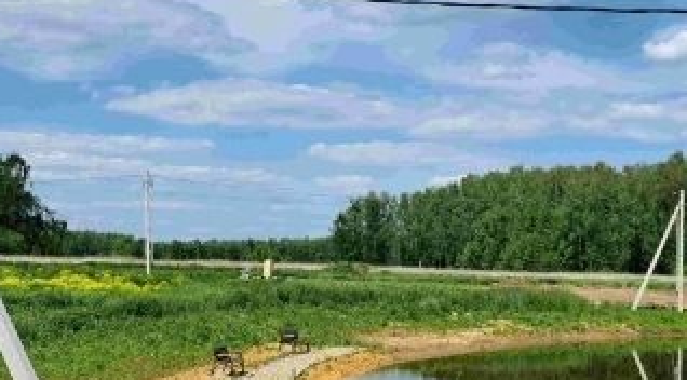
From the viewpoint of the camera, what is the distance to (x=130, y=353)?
29.8 metres

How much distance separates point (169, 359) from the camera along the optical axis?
28991mm

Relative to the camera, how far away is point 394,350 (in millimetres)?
36652

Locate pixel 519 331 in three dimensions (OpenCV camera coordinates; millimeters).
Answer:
(6396, 5143, 44335)

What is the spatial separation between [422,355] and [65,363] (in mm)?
13051

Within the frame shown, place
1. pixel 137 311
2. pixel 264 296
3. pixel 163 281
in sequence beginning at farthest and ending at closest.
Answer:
1. pixel 163 281
2. pixel 264 296
3. pixel 137 311

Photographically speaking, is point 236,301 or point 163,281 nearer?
point 236,301

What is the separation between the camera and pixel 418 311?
155ft

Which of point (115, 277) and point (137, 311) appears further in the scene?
point (115, 277)

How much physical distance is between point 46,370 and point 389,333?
53.3ft

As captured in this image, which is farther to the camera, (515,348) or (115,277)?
(115,277)

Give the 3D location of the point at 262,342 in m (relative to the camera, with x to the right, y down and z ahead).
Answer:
(-2.30, 4.30, 34.33)

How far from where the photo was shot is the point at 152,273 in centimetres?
6702

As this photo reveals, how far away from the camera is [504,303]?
52.0 meters

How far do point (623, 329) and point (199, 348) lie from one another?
68.2 feet

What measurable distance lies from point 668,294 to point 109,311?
1365 inches

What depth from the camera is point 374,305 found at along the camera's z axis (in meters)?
49.1

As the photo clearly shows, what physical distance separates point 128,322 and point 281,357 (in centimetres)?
720

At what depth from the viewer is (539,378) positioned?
3240 centimetres

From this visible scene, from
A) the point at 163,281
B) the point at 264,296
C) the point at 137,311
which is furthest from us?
the point at 163,281

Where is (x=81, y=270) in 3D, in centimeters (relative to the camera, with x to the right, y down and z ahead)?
(-1409, 434, 6490)

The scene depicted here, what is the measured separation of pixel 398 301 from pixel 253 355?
19.4 metres

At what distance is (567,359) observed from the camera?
37686 millimetres
